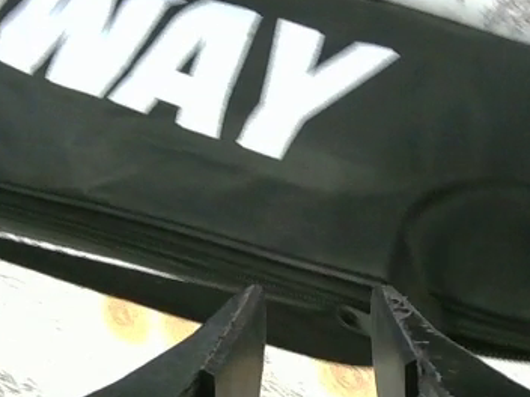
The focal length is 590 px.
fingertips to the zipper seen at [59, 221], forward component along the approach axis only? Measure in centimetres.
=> 7.0
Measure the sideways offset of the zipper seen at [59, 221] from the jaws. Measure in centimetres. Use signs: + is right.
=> -10.1
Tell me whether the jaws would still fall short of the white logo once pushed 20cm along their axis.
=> no
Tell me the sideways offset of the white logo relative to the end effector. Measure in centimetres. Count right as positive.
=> -9.0
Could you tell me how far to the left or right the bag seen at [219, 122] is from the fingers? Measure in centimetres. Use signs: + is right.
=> -3.4
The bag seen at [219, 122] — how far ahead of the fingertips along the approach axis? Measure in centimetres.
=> 8.4
